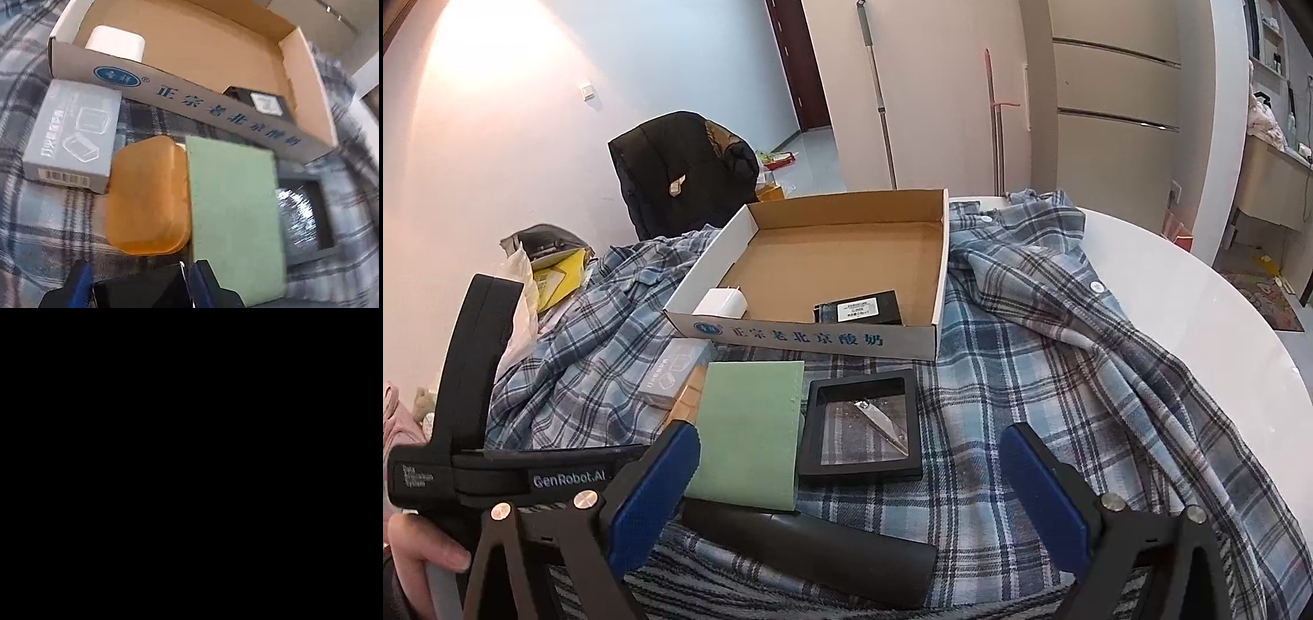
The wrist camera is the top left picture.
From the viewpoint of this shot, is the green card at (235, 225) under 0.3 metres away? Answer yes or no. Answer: Yes
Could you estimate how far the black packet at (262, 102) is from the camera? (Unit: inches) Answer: Approximately 9.2 inches
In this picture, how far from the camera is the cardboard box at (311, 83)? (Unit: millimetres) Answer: Approximately 272 millimetres
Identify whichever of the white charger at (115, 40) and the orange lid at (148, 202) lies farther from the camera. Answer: The white charger
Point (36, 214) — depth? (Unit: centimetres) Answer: Approximately 12.5 centimetres
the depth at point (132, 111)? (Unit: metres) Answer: Approximately 0.190 metres
